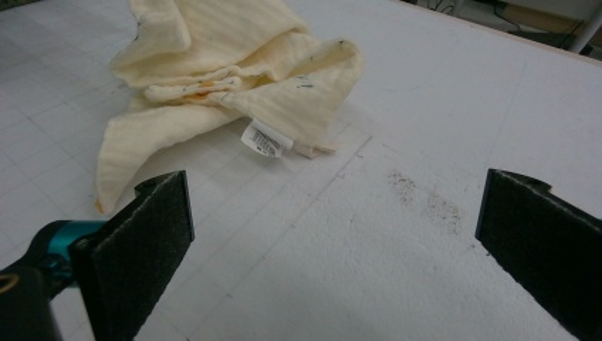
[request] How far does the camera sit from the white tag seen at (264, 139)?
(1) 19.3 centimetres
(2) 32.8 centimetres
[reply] (1) 19.3 centimetres
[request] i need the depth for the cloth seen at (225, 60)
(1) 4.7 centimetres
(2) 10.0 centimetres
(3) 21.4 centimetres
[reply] (3) 21.4 centimetres
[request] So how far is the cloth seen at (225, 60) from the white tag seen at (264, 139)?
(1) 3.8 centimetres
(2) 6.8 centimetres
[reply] (2) 6.8 centimetres
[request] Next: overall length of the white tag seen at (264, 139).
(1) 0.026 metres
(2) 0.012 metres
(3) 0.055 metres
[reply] (1) 0.026 metres
